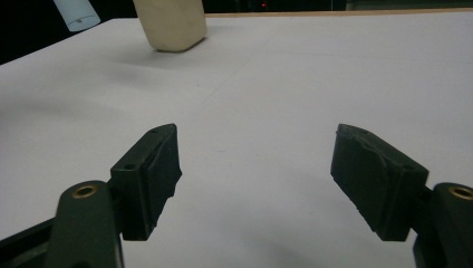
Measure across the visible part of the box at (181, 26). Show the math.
Actual size ≈ 9.6 cm
Edge pixels: (142, 26), (205, 26)
Apparent size = 205 - 142 = 63 px
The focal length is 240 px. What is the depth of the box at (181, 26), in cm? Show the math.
Distance = focal length × actual size / apparent size = 240 × 9.6 / 63 = 36.6 cm
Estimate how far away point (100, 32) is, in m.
0.550
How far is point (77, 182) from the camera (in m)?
0.191
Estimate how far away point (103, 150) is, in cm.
21.7
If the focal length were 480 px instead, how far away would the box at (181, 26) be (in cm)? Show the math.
Distance = focal length × actual size / apparent size = 480 × 9.6 / 63 = 73.1 cm
